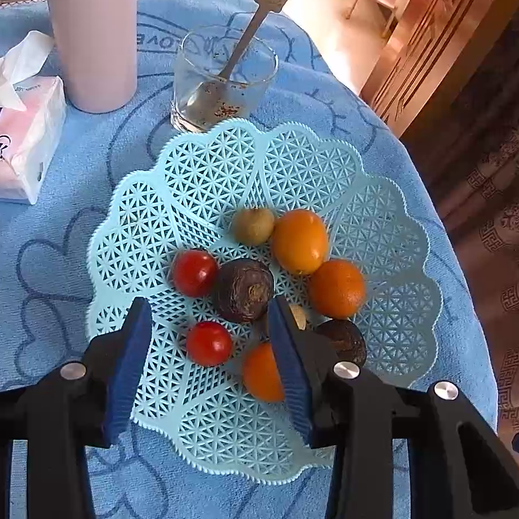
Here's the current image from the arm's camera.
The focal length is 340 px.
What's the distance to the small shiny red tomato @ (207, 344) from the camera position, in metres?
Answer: Maybe 0.186 metres.
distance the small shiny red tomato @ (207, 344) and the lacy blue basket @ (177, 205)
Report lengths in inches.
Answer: About 3.5 inches.
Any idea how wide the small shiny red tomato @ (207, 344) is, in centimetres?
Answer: I'd say 2.6 centimetres.
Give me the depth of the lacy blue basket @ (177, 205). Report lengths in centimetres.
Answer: Looks like 21.8 centimetres.
